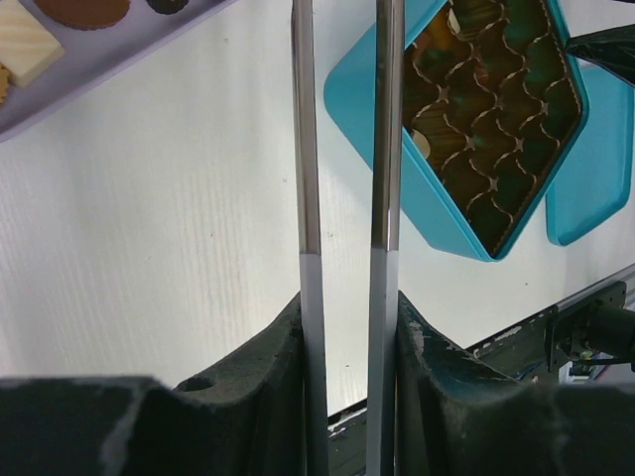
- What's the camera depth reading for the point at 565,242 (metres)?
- 0.468 m
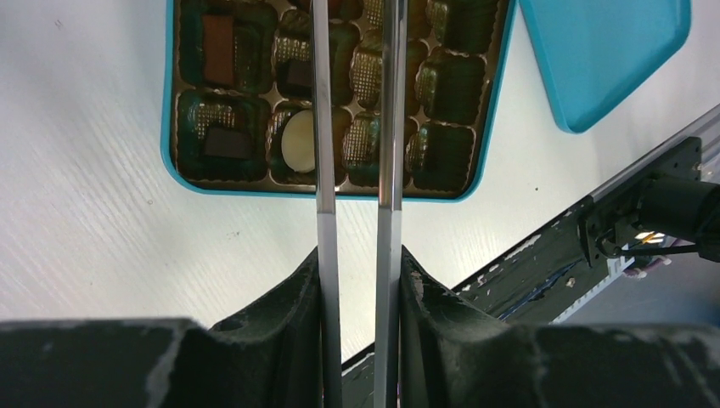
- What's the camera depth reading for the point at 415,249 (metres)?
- 0.303 m
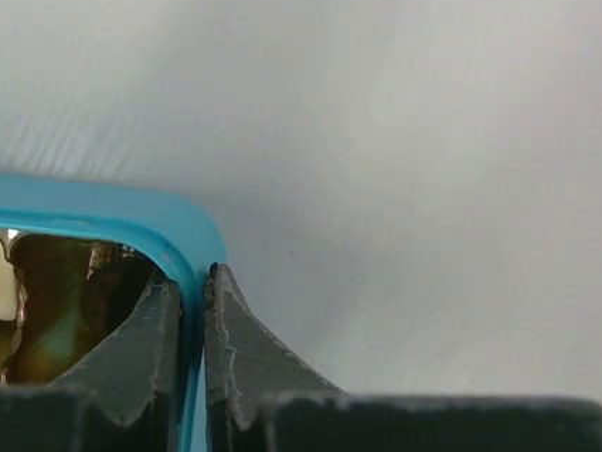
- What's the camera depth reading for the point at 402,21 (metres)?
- 0.231 m
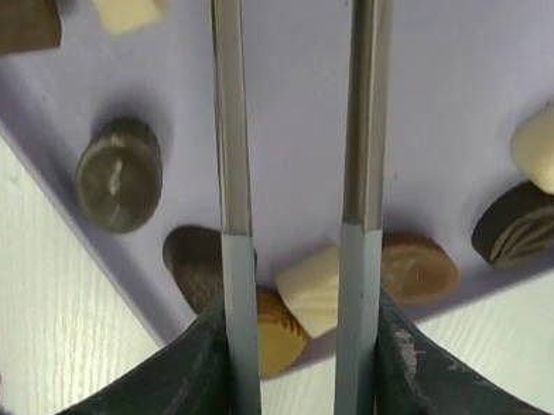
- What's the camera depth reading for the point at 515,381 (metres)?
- 0.287 m
